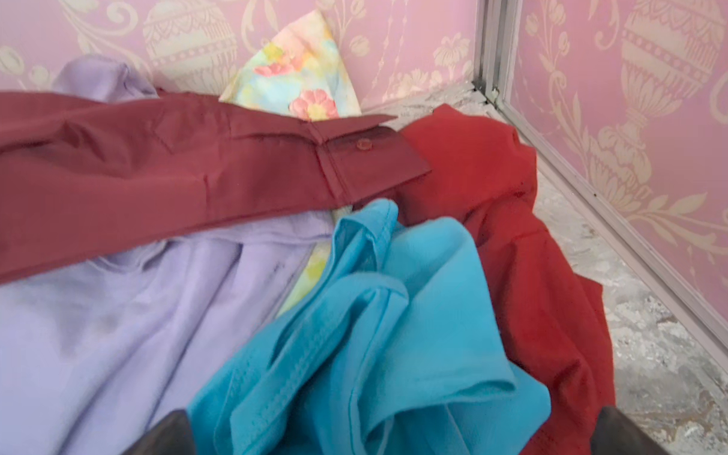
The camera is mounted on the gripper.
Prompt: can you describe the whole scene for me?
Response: Several crumpled pieces of fabric in lavender, maroon, turquoise, red and a pastel floral print are piled in a corner. The walls around them are pink with pale urn and leaf patterns, and the floor is a mottled grey and white. Dark gripper tips poke in at the bottom edge.

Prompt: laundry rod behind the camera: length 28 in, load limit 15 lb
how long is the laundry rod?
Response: 28 in

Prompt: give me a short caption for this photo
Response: colorful clothes heaped in a corner

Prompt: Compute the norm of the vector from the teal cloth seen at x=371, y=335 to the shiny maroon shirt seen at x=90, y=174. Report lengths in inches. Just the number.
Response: 7.0

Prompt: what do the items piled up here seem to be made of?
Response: They look like they're made of soft woven or knit fabric.

